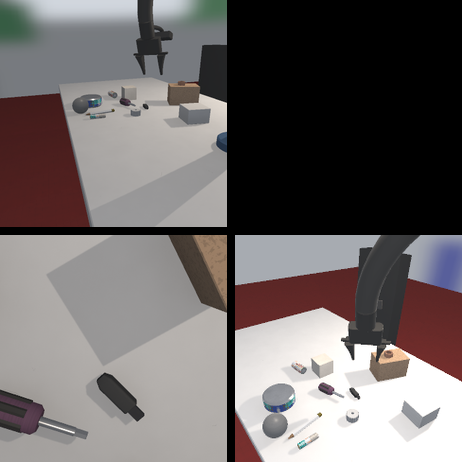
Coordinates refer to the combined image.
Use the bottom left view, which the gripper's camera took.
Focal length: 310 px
If I'm looking through this camera, how far away is the screwdriver at (17,414) in cm?
~23.3 centimetres
the depth at the plug at (119,396) in cm?
~23.8 centimetres
What's the camera depth reading for the point at (197,351) in cm?
~23.7 centimetres
The point at (198,276) and the plug at (119,396): distance in cm?
~10.8 centimetres
